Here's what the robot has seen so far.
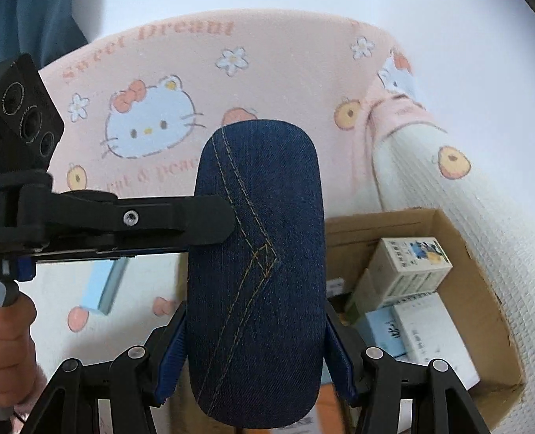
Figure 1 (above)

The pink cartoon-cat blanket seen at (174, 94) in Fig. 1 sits 31.9 centimeters from the camera.
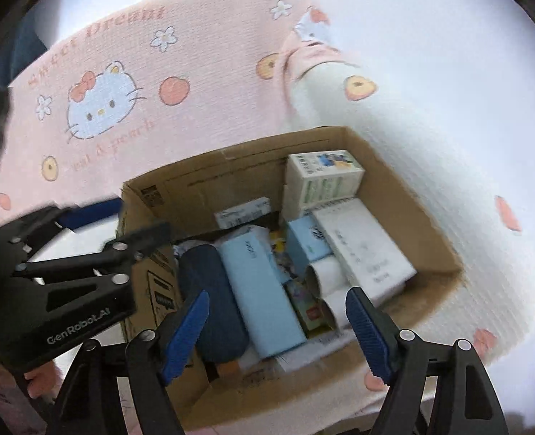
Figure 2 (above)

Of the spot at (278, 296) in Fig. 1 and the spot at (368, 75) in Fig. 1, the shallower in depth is the spot at (278, 296) in Fig. 1.
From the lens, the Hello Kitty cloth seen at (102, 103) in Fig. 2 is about 28.4 centimeters away.
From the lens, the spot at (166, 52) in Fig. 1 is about 28.5 centimeters away.
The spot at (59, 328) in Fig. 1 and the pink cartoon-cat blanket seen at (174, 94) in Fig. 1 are 42.2 centimeters apart.
